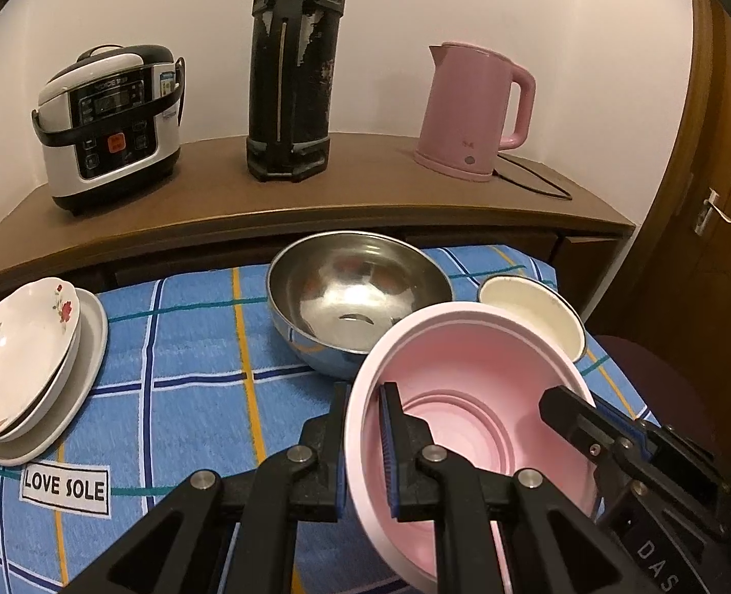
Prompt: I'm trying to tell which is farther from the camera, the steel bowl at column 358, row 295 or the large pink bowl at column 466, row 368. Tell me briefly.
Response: The steel bowl is the farther one.

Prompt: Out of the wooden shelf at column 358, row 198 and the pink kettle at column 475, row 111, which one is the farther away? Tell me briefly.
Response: Probably the pink kettle.

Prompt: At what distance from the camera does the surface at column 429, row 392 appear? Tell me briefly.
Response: Roughly 14.6 cm from the viewpoint.

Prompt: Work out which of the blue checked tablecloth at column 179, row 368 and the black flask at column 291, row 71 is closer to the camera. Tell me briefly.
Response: the blue checked tablecloth

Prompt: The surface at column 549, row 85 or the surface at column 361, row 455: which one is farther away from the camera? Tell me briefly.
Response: Probably the surface at column 549, row 85.

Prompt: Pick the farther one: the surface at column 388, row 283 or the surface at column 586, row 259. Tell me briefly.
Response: The surface at column 586, row 259 sits farther back.

